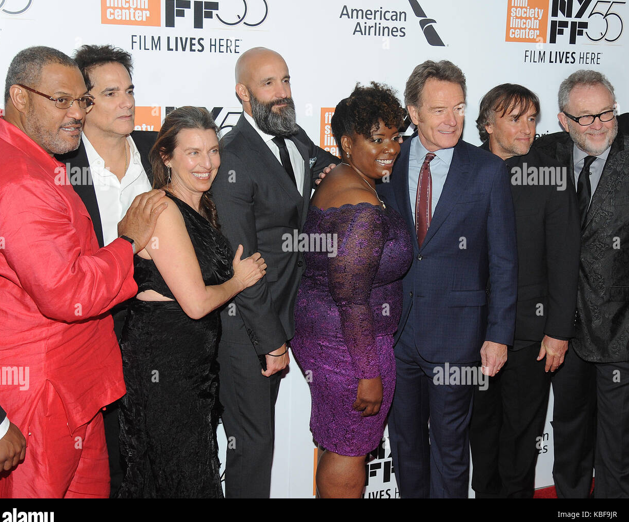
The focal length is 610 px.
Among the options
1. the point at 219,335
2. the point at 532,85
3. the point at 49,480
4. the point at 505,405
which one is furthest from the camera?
the point at 532,85

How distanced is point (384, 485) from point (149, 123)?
8.00ft

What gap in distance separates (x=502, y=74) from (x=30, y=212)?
2.76 m

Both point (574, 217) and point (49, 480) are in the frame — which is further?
point (574, 217)

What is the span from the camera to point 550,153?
3.05 m

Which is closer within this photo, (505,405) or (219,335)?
(219,335)

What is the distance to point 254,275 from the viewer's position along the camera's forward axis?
2.45 m

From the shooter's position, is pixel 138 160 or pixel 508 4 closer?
pixel 138 160

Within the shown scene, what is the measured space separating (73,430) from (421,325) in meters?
1.46

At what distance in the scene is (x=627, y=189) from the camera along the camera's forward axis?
287 centimetres

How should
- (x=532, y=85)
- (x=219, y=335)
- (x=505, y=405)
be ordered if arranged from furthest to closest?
(x=532, y=85)
(x=505, y=405)
(x=219, y=335)

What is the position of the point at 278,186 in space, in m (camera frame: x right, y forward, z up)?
(-0.15, 2.58, 0.32)

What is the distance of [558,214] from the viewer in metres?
2.80

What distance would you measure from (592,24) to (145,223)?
118 inches

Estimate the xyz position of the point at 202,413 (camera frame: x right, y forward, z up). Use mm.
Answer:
(-432, 2346, -589)

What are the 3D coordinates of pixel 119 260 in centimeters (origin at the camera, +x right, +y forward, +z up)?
(-66, 205, 0)

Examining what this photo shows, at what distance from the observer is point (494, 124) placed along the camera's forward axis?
9.74 feet

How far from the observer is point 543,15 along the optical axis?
3.59 metres

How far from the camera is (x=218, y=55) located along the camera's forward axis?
3044mm

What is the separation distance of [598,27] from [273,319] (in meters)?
2.74

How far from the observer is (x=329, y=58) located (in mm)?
3233

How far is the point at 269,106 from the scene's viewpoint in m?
2.68

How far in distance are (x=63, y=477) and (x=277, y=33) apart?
227cm
